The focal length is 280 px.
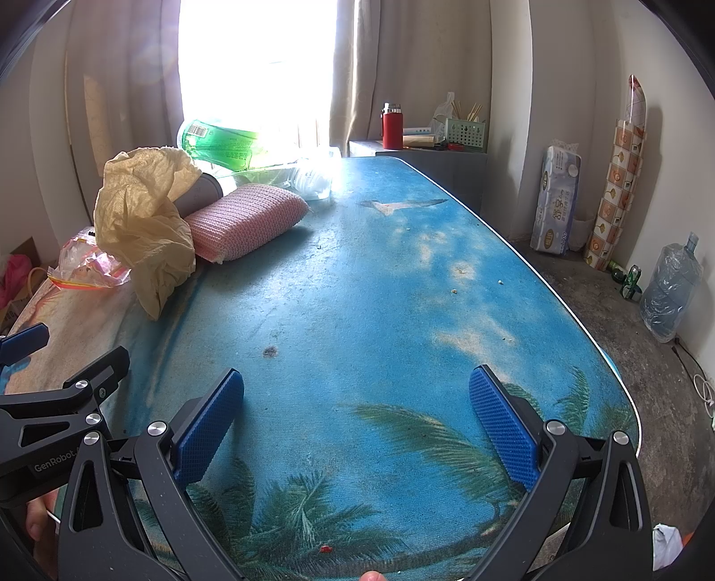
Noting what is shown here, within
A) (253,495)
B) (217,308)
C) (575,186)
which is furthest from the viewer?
(575,186)

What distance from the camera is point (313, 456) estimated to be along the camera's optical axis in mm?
91

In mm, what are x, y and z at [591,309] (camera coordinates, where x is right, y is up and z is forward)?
(933, -58, 785)

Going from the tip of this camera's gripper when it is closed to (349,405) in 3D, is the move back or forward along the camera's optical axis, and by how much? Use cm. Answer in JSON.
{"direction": "back", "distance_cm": 2.1}

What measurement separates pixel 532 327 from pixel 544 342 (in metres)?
0.012

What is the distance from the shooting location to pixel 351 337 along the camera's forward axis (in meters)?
0.139

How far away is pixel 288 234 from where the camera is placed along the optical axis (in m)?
0.229

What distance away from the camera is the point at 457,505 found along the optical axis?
72mm

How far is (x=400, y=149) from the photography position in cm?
93.4

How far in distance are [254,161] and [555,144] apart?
1302mm

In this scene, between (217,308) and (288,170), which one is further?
(288,170)

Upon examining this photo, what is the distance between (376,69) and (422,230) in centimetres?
115.6

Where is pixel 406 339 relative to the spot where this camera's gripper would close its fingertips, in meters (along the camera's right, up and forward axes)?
(0.025, 0.014, 0.007)

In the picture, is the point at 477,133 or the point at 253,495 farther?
the point at 477,133

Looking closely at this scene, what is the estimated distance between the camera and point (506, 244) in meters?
0.214

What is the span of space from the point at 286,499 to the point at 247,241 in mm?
173

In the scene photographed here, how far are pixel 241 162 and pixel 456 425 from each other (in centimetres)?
32.7

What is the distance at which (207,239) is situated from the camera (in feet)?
0.594

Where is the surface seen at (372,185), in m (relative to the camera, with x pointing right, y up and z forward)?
(0.022, 0.142, 0.337)

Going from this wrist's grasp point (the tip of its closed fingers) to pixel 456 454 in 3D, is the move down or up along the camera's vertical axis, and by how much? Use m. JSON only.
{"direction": "down", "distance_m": 0.025}

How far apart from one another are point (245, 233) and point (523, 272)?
21.3cm

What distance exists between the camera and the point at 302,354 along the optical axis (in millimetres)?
130

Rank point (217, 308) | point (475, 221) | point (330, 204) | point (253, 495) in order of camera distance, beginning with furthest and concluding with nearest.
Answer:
point (330, 204)
point (475, 221)
point (217, 308)
point (253, 495)

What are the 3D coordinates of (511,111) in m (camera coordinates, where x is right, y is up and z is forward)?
(0.719, 0.846, 0.904)

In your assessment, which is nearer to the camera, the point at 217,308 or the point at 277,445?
the point at 277,445

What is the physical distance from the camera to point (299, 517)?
71 mm

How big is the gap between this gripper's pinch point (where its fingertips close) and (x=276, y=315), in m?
0.057
